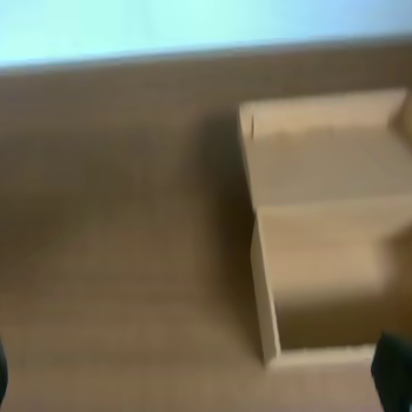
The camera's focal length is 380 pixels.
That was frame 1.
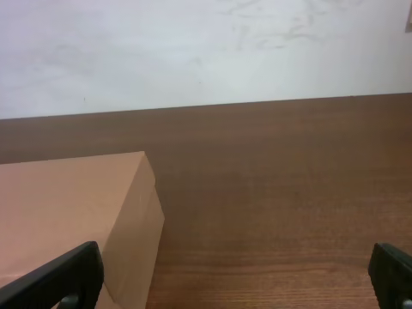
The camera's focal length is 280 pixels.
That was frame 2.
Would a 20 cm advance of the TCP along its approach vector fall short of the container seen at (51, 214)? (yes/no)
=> No
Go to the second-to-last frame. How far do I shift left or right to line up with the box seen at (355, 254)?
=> Right 19 cm
